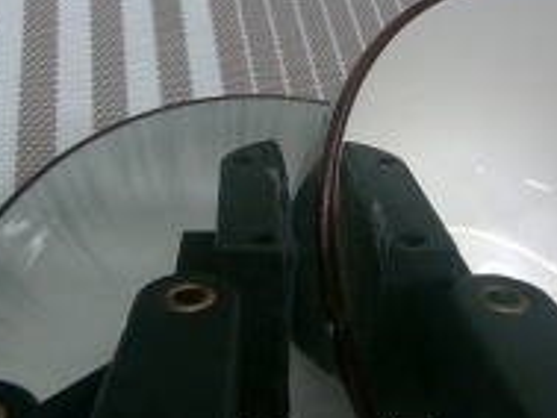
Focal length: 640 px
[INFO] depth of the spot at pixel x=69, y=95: 20 cm
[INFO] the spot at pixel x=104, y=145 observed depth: 16 cm
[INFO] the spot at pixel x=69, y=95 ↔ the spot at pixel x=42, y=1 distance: 4 cm
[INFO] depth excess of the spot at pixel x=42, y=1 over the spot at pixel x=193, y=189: 4 cm
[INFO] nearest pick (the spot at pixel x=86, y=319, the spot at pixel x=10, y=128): the spot at pixel x=86, y=319
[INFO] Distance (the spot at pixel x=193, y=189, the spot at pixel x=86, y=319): 5 cm
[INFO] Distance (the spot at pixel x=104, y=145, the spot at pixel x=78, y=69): 6 cm
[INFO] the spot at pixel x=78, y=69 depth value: 21 cm
